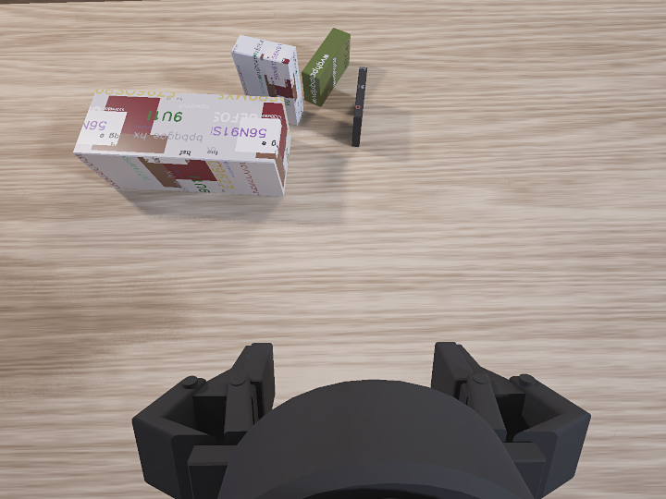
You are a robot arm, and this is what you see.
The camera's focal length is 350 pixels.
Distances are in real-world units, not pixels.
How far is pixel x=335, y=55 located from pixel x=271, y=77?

3 inches

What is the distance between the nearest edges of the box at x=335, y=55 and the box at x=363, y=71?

1 inch

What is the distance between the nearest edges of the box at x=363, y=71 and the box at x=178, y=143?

2 inches

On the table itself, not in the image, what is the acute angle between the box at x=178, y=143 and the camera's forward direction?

85°

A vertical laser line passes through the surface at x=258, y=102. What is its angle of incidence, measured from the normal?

0°

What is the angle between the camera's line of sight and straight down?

20°

